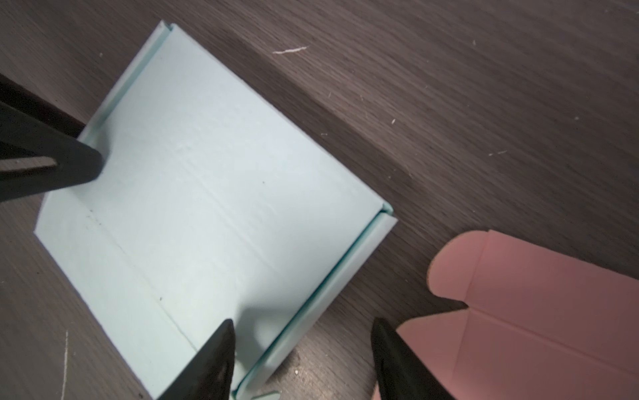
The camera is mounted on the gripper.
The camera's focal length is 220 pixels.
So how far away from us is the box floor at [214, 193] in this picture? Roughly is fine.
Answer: Looks like 11 centimetres.
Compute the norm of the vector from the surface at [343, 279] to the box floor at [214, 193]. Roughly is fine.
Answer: It comes to 7 centimetres.
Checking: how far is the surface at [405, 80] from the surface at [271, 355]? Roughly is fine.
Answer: Just about 16 centimetres.
